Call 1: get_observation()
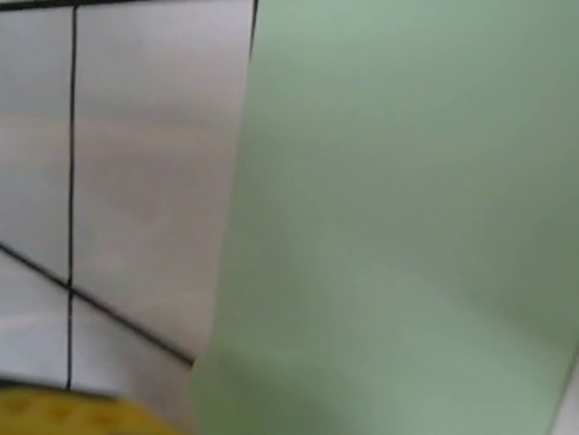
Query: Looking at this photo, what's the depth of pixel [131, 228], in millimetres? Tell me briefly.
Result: Looks like 210 millimetres.
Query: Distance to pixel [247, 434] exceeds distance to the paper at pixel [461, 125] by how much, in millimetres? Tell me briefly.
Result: That's about 54 millimetres.
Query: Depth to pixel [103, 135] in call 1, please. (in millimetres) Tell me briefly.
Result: Depth: 221 millimetres.
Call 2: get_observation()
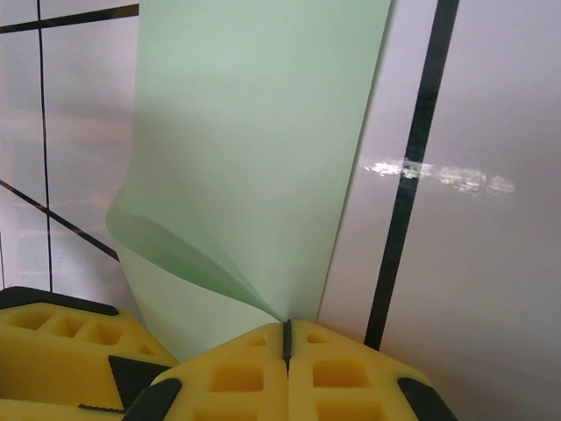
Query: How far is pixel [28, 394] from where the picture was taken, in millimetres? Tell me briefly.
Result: The camera is 105 millimetres from pixel [28, 394].
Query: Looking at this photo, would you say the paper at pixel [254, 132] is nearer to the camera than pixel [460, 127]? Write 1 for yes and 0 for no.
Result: 0
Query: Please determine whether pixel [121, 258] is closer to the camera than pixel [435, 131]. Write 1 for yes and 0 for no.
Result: 0
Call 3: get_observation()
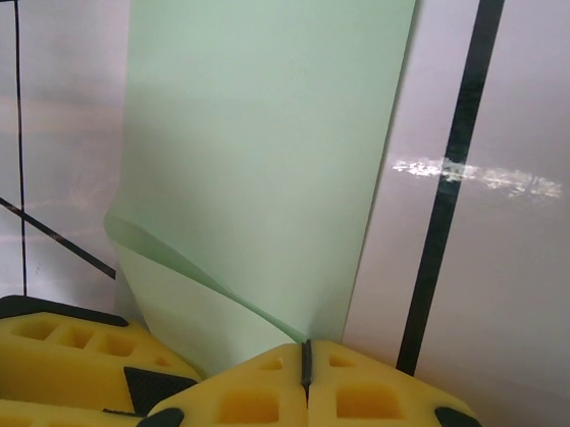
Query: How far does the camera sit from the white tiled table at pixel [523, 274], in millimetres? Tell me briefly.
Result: About 66 millimetres.
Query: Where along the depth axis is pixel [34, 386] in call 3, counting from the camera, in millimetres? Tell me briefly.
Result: The depth is 113 millimetres.
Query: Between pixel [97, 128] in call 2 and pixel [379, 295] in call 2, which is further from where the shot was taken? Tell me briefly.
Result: Pixel [97, 128] in call 2 lies farther out.
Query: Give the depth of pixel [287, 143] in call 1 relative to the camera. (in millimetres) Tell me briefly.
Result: 153 millimetres from the camera.
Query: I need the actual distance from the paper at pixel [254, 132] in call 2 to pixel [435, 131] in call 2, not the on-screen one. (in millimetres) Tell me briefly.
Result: Somewhere around 48 millimetres.
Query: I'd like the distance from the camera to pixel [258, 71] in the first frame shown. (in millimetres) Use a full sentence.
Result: Pixel [258, 71] in the first frame shown sits about 160 millimetres away.
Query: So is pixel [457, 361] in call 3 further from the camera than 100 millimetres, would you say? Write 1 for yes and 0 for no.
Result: 0
